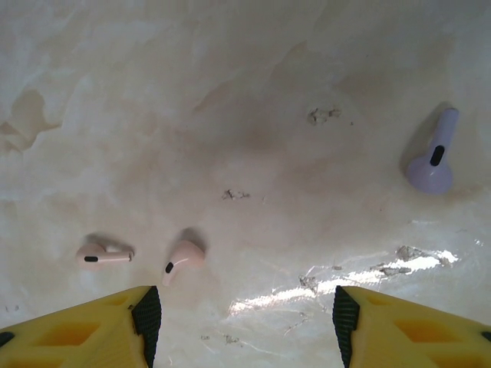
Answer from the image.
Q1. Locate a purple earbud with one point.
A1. 432,158

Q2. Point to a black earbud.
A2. I can't tell, because I don't see any black earbud.

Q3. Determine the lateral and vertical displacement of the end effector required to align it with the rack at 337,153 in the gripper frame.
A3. I can't see the rack here.

